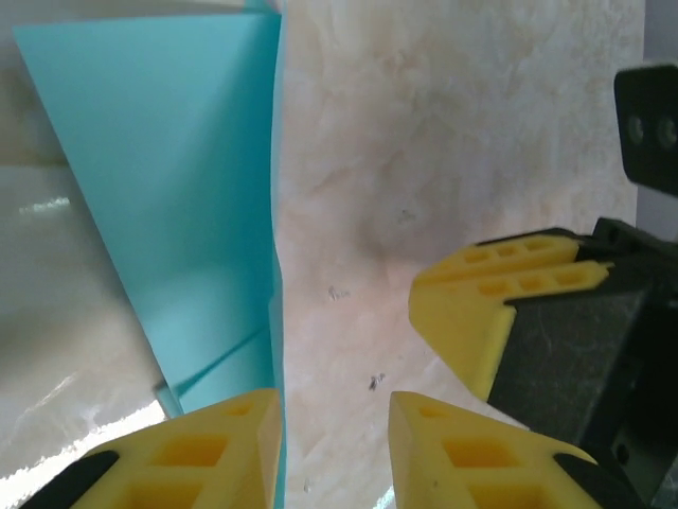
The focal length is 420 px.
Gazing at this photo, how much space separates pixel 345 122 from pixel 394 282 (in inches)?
3.05

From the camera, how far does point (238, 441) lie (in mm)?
68

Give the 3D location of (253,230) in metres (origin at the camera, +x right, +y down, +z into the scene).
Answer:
(-0.027, -0.010, 0.145)

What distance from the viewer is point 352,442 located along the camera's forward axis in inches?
7.57

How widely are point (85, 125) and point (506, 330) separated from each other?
12.5cm

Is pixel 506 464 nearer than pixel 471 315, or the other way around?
pixel 506 464

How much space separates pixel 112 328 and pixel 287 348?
0.064m

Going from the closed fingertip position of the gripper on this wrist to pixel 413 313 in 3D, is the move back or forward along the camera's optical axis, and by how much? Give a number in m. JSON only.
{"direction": "forward", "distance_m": 0.048}

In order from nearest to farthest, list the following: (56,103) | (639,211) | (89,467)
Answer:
1. (89,467)
2. (56,103)
3. (639,211)

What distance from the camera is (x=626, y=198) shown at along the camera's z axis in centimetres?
46.6

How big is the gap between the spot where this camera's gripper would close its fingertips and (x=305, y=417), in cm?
8.4

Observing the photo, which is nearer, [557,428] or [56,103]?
[56,103]

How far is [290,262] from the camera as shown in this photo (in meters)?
0.157

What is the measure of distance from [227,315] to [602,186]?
1.333 ft

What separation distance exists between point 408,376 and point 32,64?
195 millimetres

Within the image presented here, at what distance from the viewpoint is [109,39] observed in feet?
0.356

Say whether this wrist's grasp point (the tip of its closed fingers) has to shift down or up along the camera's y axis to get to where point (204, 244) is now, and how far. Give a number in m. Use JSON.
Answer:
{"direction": "up", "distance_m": 0.039}

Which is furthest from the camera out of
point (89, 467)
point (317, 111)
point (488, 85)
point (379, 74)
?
point (488, 85)

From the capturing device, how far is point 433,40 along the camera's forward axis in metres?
0.201

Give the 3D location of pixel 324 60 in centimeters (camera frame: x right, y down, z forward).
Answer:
(-0.3, -7.5, 15.7)

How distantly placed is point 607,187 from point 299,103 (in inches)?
15.31

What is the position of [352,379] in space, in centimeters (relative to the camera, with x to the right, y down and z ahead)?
(0.9, 5.4, 18.8)

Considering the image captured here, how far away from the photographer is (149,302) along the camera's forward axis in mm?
123

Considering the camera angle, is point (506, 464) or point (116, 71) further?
point (116, 71)

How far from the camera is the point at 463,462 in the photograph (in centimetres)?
7.2

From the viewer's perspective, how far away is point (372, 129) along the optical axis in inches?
7.04

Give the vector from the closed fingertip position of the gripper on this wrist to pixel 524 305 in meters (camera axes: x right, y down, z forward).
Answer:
(0.051, -0.021, 0.018)
